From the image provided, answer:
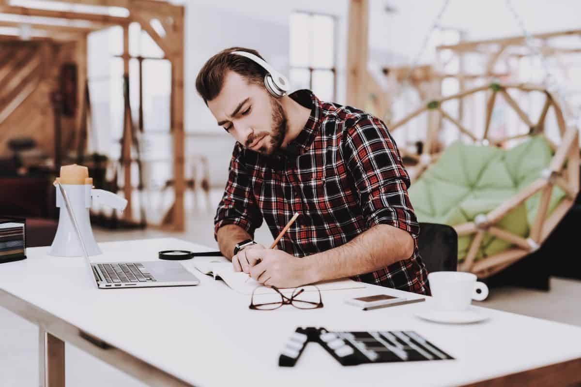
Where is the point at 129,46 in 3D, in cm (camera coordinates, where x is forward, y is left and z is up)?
(774, 185, 169)

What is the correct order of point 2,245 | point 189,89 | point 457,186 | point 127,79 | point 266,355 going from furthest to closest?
point 189,89, point 127,79, point 457,186, point 2,245, point 266,355

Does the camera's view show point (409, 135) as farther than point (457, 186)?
Yes

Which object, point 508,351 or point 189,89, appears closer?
point 508,351

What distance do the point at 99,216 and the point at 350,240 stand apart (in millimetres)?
6387

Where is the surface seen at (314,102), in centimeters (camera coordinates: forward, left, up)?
(185, -7, 25)

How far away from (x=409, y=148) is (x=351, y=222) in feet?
30.8

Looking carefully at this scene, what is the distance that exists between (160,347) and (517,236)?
3.58 m

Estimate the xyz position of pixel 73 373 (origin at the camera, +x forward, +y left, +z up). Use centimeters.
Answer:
(267, 86, -71)

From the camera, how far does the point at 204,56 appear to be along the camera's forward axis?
39.1 ft

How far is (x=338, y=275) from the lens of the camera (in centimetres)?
149

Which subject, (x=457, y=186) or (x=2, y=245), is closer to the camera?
(x=2, y=245)

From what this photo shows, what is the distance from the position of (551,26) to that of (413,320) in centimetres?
1279

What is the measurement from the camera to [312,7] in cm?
1284

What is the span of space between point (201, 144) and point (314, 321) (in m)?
11.2

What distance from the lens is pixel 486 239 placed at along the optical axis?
423cm

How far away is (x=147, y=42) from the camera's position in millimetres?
11336

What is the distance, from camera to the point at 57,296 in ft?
4.43

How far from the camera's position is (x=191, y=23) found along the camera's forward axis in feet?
38.6

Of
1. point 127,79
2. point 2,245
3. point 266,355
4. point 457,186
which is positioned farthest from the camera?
point 127,79

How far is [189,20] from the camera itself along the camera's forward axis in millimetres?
11750

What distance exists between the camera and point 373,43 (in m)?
13.3

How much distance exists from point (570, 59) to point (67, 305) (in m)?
12.9
